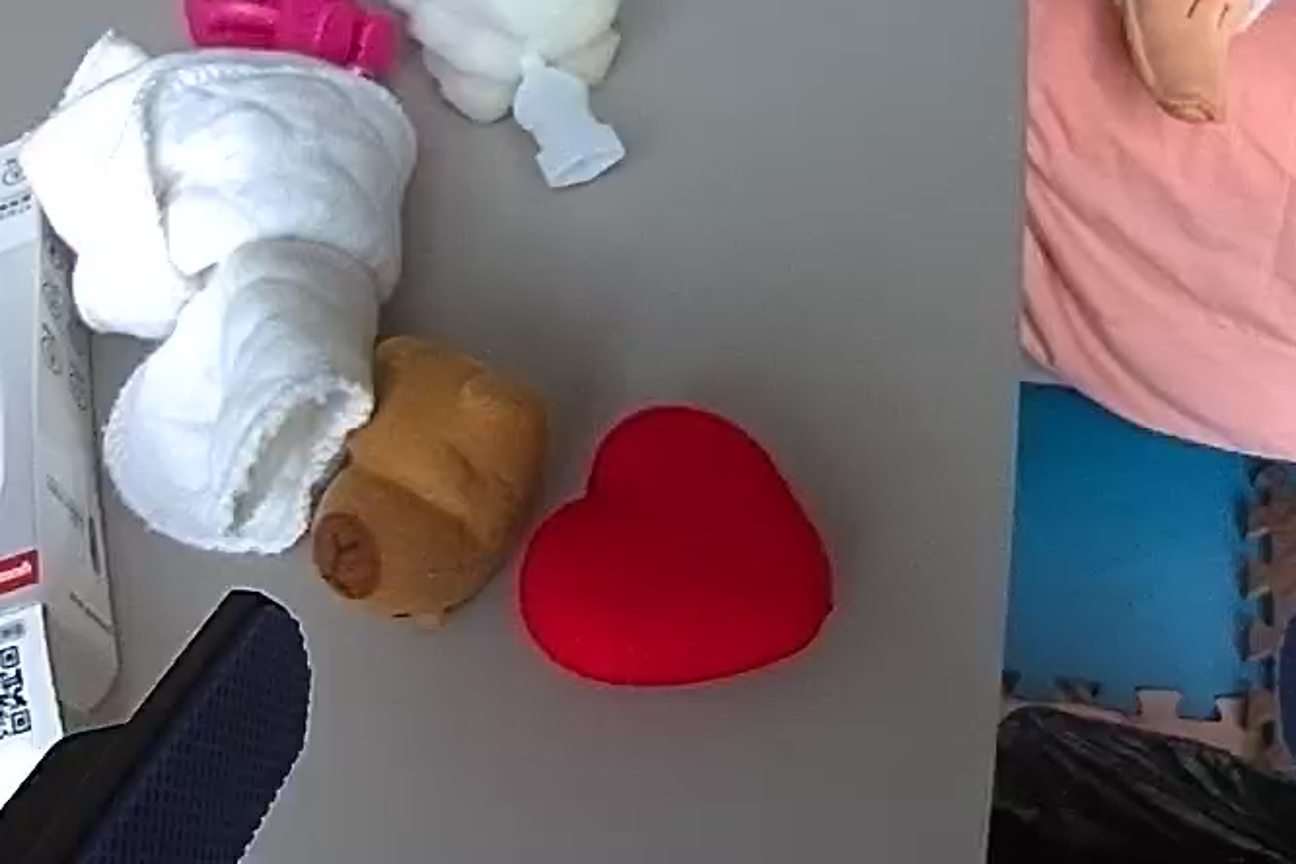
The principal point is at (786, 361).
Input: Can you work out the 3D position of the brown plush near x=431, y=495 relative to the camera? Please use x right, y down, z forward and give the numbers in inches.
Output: (-2.2, 1.2, 6.9)
